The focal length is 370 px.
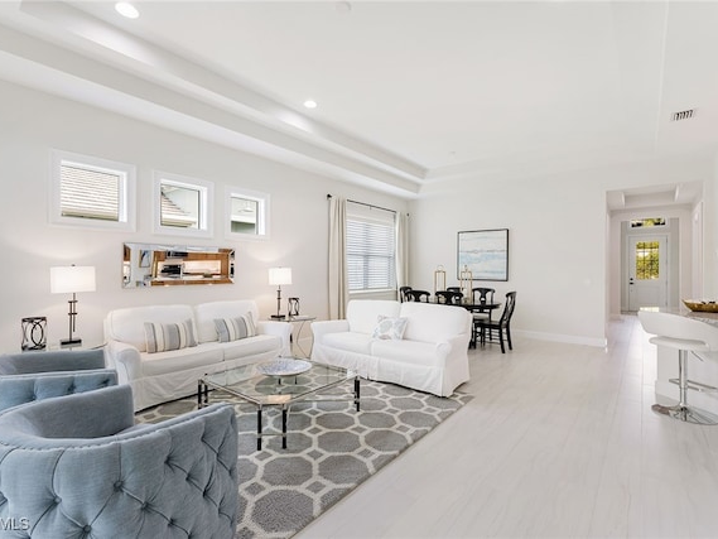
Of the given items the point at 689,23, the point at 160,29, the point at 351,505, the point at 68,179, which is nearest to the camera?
the point at 351,505

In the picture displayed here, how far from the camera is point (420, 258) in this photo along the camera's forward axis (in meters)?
8.72

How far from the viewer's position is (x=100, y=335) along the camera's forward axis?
151 inches

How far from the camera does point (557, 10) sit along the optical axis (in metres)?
2.86

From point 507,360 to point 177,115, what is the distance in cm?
532

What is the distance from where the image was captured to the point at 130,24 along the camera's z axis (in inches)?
118

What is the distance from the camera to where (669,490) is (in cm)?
231

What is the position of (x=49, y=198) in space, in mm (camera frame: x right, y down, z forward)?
(-3019, -689, 3494)

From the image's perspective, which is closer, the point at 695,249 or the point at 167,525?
the point at 167,525

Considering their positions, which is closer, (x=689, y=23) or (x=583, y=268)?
(x=689, y=23)

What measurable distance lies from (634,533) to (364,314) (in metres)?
3.47

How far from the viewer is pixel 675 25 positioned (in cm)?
260

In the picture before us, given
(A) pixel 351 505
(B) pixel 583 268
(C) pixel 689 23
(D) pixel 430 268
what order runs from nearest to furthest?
1. (A) pixel 351 505
2. (C) pixel 689 23
3. (B) pixel 583 268
4. (D) pixel 430 268

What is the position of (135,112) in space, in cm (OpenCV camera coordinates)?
(-241, -169, 390)

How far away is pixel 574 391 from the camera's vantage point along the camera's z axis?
4089 mm

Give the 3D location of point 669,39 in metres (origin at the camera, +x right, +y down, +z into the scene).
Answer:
(2.24, -1.66, 2.76)

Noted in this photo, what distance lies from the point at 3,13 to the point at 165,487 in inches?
140

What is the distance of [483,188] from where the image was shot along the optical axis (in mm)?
7741

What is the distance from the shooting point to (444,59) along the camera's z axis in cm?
350

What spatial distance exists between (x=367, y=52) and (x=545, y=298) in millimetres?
5609

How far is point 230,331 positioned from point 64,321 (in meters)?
1.62

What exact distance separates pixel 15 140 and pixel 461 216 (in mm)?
7228

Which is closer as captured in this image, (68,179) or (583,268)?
(68,179)
